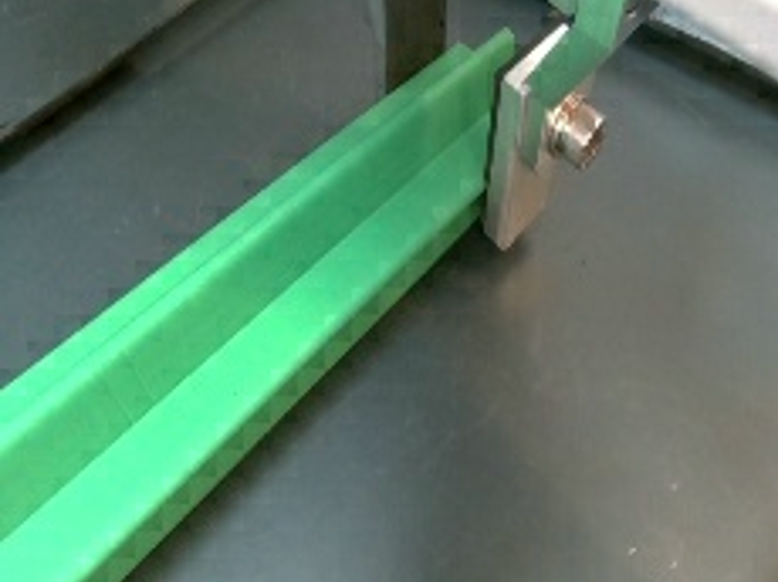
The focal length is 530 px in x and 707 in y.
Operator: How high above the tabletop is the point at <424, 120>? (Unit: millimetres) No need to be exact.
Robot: About 24 mm.
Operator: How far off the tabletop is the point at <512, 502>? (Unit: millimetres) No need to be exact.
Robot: About 0 mm.
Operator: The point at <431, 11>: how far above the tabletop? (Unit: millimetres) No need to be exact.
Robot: About 30 mm.
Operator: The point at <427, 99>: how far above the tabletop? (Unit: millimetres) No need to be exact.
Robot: About 27 mm.
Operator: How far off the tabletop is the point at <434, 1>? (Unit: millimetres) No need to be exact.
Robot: About 32 mm.
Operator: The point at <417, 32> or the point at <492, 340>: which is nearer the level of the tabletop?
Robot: The point at <492, 340>.
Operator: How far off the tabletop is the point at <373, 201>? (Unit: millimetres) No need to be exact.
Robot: About 16 mm.
